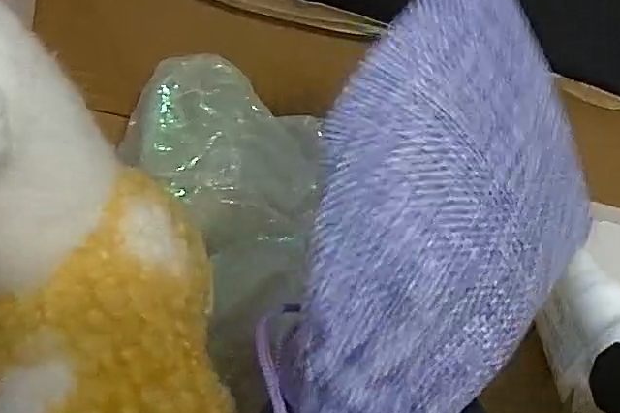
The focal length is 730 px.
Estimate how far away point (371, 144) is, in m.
0.13
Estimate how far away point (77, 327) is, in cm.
13.3
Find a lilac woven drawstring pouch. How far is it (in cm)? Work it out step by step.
Location: (453, 213)
Edges: (319, 202), (537, 307)
Apparent size = √((537 − 319)² + (307 − 202)²) = 242 px
Physical size ≈ 4.6 cm
Depth = focal length × physical size ÷ apparent size = 730 × 4.6 ÷ 242 = 13.9 cm
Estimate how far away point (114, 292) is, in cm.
14.1
